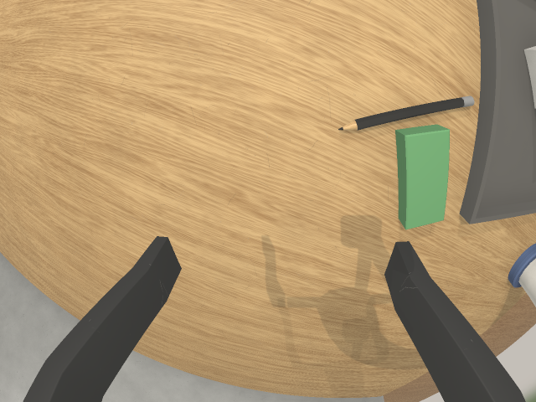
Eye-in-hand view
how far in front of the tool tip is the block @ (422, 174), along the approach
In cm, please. The block @ (422, 174) is 9.0cm ahead.
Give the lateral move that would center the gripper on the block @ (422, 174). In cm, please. It comes to 10.8cm right.
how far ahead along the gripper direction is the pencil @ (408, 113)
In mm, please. 106mm ahead.
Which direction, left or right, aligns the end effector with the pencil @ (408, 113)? My answer: right.
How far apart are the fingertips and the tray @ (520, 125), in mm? About 275mm.
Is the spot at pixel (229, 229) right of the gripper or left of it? Left, that's it.
